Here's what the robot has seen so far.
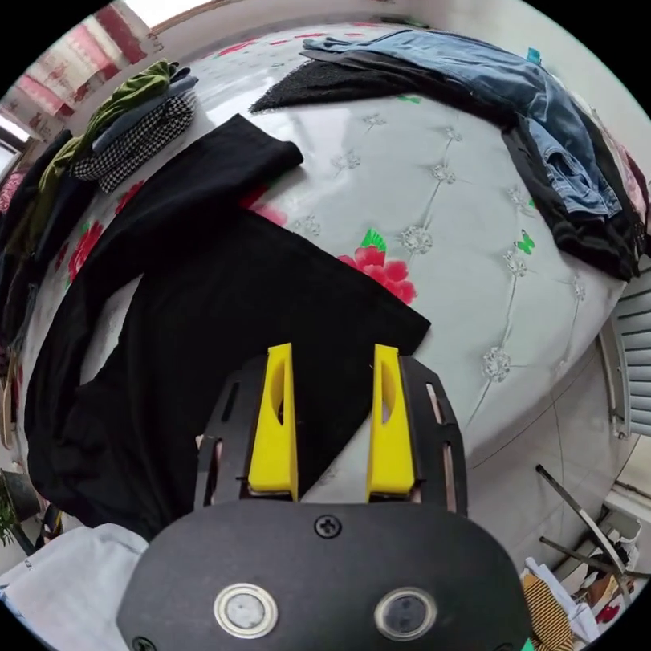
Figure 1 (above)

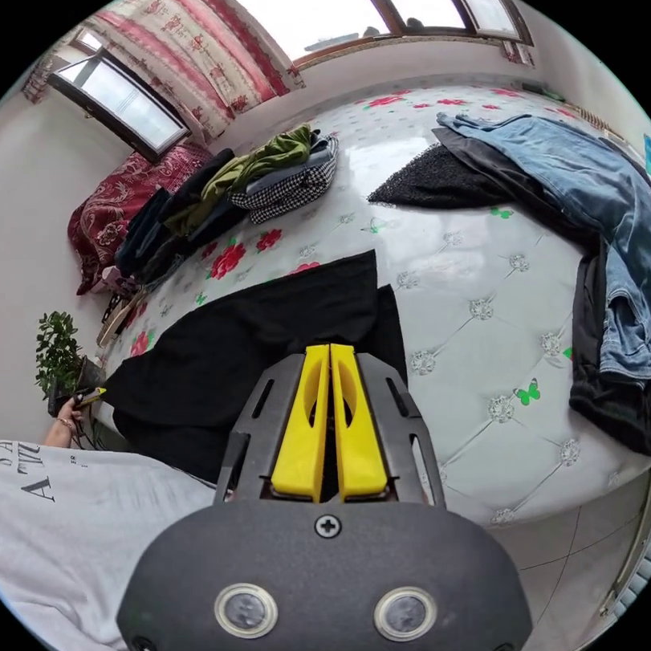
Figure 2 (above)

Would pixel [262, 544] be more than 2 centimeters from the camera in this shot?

Yep.

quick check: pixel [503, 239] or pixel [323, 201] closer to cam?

pixel [503, 239]

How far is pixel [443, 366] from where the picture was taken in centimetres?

26.1

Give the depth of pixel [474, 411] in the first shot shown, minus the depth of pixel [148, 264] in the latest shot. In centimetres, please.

-60.3

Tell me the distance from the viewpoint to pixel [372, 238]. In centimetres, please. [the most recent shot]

41.0

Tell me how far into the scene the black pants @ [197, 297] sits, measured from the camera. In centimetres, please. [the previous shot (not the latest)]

21.3

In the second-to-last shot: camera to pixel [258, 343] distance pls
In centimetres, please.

19.6

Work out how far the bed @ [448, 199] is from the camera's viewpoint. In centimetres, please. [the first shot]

21.4

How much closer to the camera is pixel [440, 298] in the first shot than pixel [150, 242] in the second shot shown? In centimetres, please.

54.6

